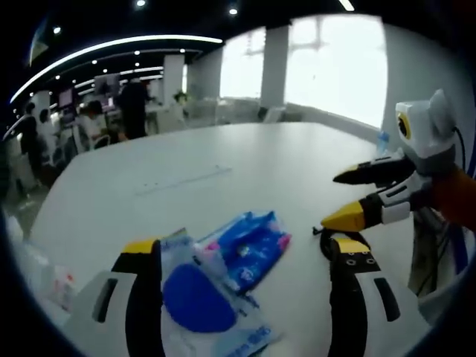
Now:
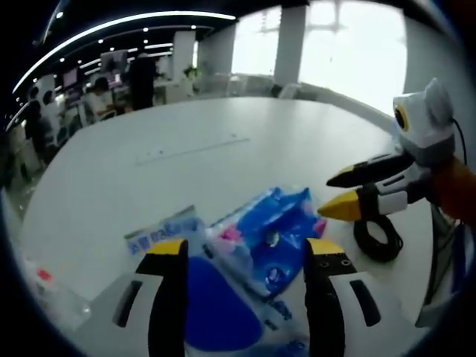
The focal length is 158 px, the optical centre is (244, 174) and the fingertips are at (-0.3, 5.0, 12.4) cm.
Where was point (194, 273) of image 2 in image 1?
[185, 275]
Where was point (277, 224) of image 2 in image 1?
[245, 239]
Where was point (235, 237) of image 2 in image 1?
[216, 248]
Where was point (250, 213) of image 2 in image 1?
[227, 231]
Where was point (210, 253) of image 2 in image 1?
[199, 262]
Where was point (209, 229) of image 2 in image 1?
[197, 244]
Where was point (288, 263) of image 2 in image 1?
[255, 267]
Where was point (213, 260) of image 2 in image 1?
[201, 266]
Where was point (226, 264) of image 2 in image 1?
[210, 269]
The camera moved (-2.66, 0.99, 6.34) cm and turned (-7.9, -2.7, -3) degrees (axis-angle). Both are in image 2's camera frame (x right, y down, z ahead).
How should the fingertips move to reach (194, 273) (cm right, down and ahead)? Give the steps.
Same point in image 1: (185, 275)
Lens distortion: too large to triangulate
Estimated depth ≈ 13.0 cm
Right of the camera ≈ -5.0 cm
Down from the camera ≈ 9.9 cm
From the fingertips = (right, down, depth) − fingertips = (-5.0, 9.9, 13.0) − (-0.3, 5.0, 12.4) = (-4.7, 4.9, 0.6) cm
If I closed now, would that point be between the fingertips? no
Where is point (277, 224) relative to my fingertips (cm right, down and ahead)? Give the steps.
Same point in image 1: (245, 239)
Lens distortion: too large to triangulate
Estimated depth ≈ 16.2 cm
Right of the camera ≈ 3.5 cm
Down from the camera ≈ 5.5 cm
From the fingertips = (right, down, depth) − fingertips = (3.5, 5.5, 16.2) − (-0.3, 5.0, 12.4) = (3.8, 0.5, 3.8) cm
If I closed now, would that point be between the fingertips? no
